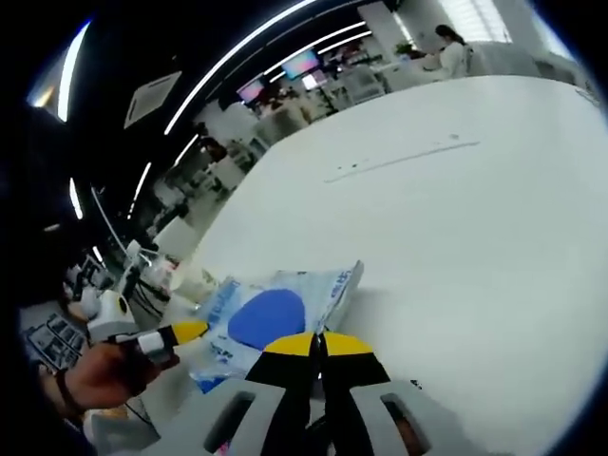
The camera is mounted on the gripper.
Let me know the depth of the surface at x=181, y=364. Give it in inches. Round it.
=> 10 inches
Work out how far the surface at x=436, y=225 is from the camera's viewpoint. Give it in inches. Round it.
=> 7 inches
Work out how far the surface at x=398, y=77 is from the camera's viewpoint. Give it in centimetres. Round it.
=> 190 centimetres
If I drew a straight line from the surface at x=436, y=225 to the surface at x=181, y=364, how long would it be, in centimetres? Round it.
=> 44 centimetres
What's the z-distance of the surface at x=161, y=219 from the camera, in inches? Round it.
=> 163 inches
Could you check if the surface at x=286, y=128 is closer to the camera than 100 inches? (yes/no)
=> Yes
